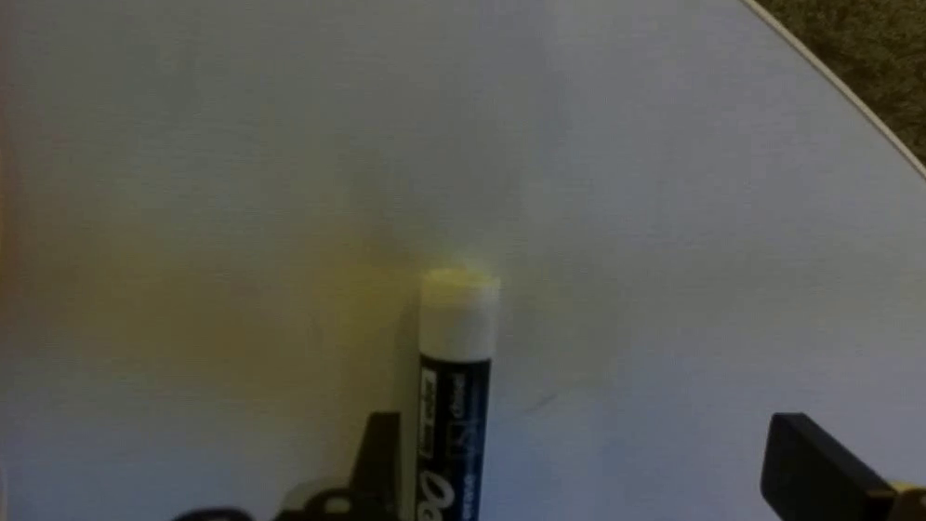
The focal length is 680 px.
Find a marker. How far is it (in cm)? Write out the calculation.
Pixel: (459, 291)
Opposite edges: (420, 404), (486, 409)
Span in pixels = sqrt((486 - 420)^2 + (409 - 404)^2) = 66 px
Physical span: about 1.6 cm
Distance = focal length * physical span / span in pixels = 680 * 1.6 / 66 = 16.5 cm
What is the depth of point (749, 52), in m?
0.159
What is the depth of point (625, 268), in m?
0.169
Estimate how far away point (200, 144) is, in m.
0.150
